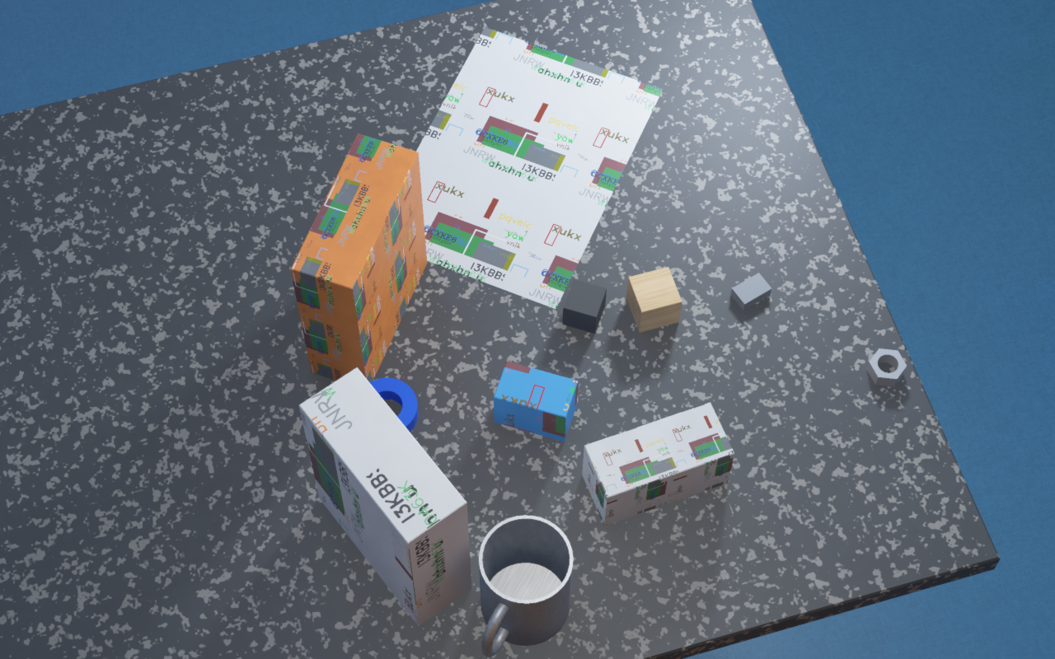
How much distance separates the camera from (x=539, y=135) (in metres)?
2.042

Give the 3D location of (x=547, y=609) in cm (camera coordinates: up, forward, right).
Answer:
(-24.7, 169.8, 1.8)

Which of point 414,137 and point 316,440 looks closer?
point 316,440

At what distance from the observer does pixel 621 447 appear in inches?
70.52

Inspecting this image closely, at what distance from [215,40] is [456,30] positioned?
47.93 inches

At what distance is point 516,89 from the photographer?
2.071 m

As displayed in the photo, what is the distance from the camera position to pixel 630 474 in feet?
5.834

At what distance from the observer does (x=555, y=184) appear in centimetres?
201.2

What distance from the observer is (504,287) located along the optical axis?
1951mm

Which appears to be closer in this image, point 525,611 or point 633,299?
point 525,611

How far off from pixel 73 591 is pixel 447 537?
0.387 metres

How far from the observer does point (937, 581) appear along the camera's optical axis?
1.816 m

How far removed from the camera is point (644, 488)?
178.0 cm

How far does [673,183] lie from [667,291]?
16.1cm

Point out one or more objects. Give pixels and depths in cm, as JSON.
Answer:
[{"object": "box", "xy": [388, 496], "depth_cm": 162.1}]

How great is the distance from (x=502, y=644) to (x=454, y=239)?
451mm

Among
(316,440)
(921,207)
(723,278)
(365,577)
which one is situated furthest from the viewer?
(921,207)

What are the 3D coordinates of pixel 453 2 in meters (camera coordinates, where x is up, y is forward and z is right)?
(0.557, 3.272, -0.126)
